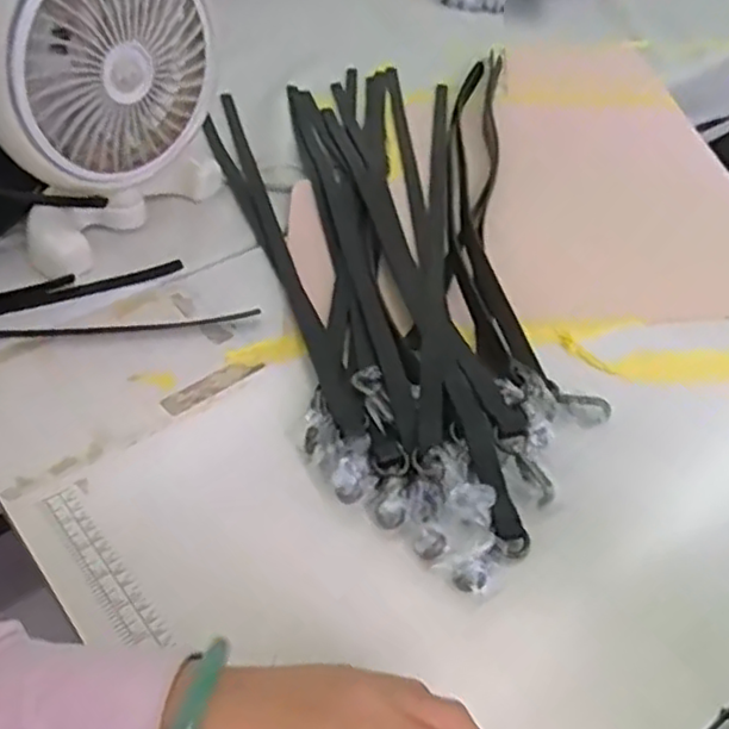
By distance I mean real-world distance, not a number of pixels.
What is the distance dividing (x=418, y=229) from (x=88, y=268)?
29.9cm

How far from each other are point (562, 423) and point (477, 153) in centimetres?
42.9

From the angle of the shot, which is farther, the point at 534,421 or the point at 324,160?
the point at 324,160

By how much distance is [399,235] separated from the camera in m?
0.704

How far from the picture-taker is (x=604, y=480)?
1.572ft

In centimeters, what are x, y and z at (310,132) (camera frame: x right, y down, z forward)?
(-6.5, -26.8, 91.0)

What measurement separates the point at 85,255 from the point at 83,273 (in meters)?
0.016

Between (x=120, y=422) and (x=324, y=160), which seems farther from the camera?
(x=324, y=160)

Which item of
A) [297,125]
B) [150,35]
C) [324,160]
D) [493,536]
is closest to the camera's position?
[493,536]

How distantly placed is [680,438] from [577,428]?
6.6 centimetres

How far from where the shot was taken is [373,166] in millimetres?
833

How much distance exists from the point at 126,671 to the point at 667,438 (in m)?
0.369

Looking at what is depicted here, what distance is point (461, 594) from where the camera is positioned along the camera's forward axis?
1.360ft

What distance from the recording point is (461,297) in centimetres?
62.4

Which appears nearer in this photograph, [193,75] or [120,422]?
[120,422]

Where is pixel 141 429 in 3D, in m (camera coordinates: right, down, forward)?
(-0.154, 0.045, 0.514)

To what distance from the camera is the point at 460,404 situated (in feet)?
1.661

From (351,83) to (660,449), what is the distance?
752 mm

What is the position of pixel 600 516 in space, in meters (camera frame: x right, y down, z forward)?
(0.140, 0.091, 0.460)

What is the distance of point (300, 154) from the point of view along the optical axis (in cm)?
85.9

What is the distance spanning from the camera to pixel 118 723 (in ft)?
0.905

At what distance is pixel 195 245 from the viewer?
27.65 inches

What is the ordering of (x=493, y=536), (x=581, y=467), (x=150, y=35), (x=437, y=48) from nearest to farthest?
(x=493, y=536) < (x=581, y=467) < (x=150, y=35) < (x=437, y=48)
